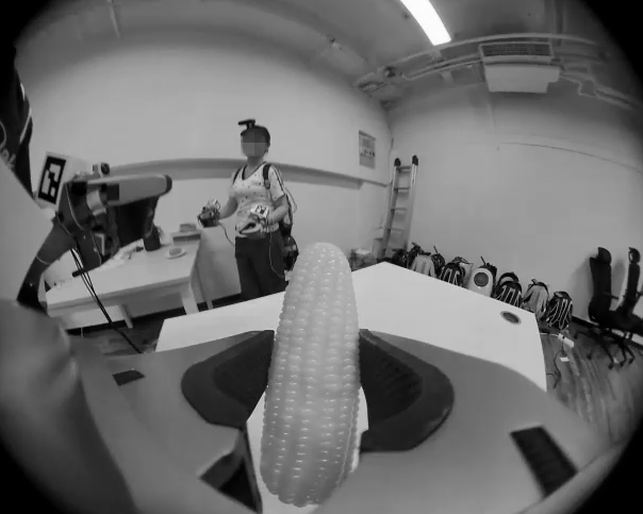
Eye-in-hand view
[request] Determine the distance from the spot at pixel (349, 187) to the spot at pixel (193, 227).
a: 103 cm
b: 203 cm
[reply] b
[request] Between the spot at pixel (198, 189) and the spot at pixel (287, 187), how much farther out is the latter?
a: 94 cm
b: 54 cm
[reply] b
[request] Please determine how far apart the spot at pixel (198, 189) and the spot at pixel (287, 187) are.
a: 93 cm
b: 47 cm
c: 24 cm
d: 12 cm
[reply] a
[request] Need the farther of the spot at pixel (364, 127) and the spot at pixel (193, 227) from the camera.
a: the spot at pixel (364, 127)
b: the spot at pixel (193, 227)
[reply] a
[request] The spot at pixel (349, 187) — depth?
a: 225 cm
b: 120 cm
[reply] a
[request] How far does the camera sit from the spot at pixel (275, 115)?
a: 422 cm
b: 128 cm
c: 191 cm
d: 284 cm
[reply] b
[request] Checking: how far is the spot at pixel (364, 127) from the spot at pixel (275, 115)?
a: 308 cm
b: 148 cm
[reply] b
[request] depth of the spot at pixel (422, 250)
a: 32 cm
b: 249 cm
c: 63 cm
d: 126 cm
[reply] b
